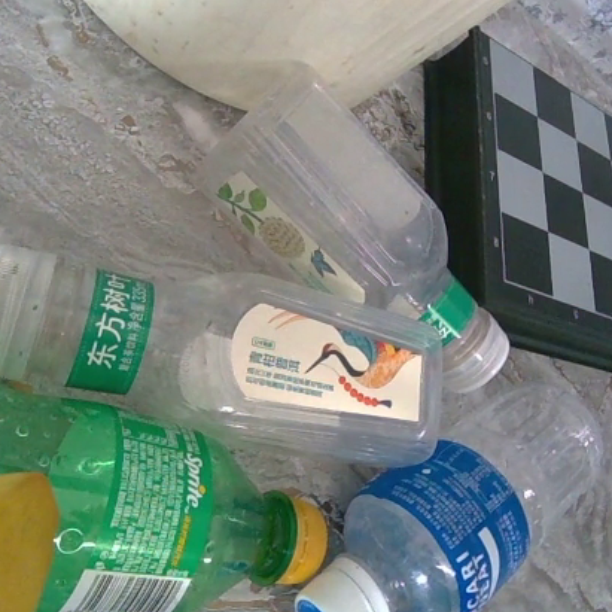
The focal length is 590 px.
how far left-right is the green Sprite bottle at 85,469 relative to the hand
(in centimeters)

6.7 cm to the left

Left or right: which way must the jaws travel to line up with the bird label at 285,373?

Left

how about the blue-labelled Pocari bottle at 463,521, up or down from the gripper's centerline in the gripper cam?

Down

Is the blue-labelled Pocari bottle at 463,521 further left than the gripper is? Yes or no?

No

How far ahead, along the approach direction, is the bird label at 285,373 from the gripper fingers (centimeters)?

Roughly 9.2 cm

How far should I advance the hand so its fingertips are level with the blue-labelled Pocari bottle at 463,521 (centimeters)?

Roughly 9.0 cm

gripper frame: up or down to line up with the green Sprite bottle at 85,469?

Down

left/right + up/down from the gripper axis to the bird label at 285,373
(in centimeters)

1.9 cm to the left and 3.8 cm down

